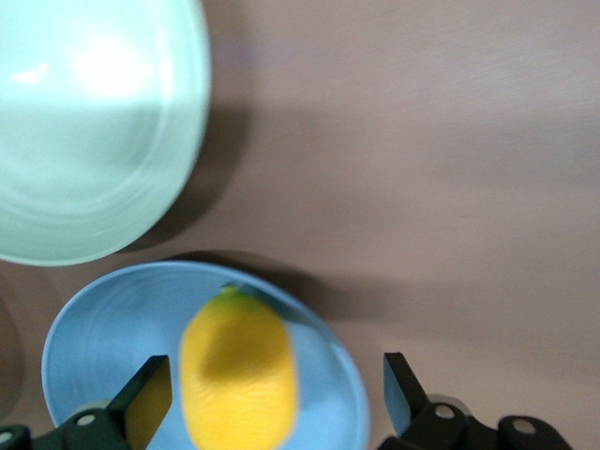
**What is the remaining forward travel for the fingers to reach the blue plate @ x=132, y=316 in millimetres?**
Approx. 58 mm.

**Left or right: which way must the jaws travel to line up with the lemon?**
Left.

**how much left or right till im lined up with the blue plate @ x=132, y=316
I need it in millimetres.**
Left: 92 mm.

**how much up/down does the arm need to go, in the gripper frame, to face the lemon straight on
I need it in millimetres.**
Down: 7 mm.

